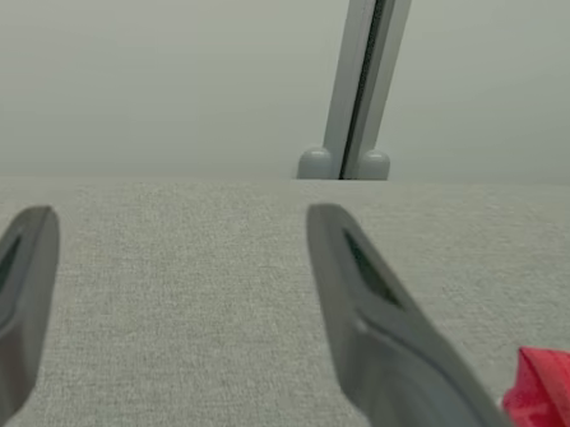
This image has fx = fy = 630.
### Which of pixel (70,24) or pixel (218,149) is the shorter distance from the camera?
Looks like pixel (70,24).

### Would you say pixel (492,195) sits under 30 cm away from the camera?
no

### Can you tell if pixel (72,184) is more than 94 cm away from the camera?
no

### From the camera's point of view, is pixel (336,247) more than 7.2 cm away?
yes

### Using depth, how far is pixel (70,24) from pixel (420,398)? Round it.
That's roughly 66 cm.

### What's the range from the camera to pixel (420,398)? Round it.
It's about 7 cm away.

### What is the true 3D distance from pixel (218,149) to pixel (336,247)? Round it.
I'd say 68 cm.

